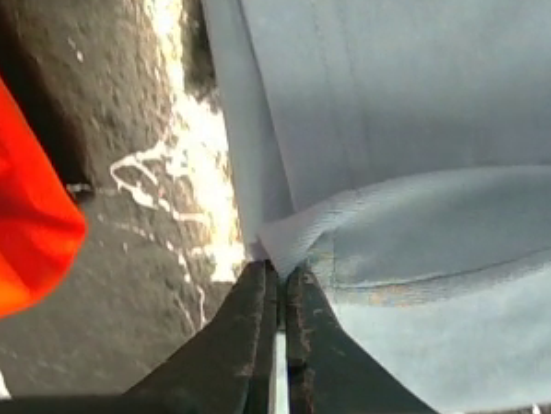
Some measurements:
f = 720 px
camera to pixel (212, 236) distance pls It's 20.3 centimetres away.
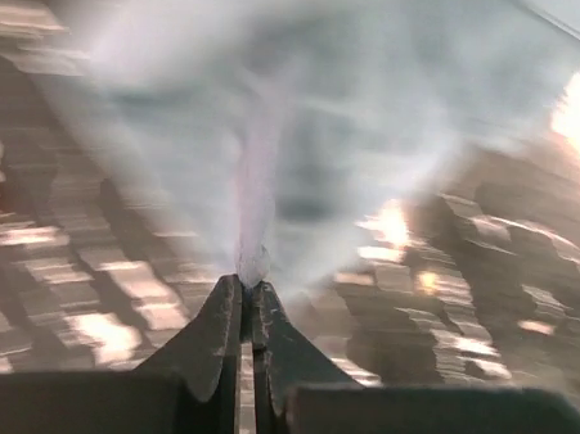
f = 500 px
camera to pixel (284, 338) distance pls It's 9.5 centimetres away.
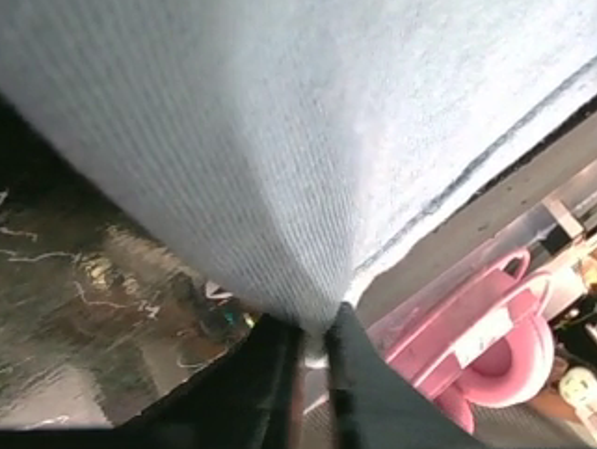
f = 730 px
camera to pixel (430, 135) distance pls It's 12.2 centimetres away.
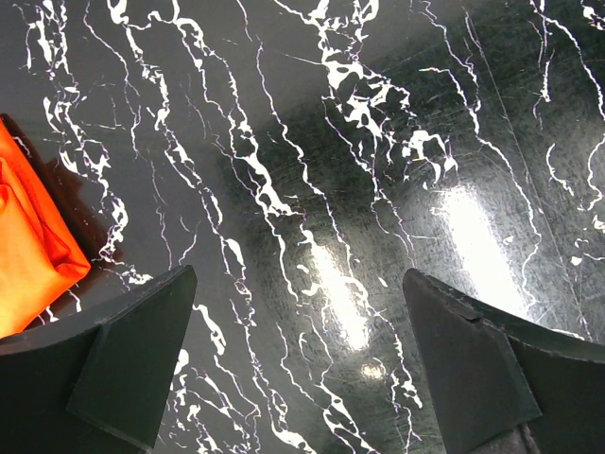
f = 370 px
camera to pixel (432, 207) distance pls It's 29.1 centimetres away.
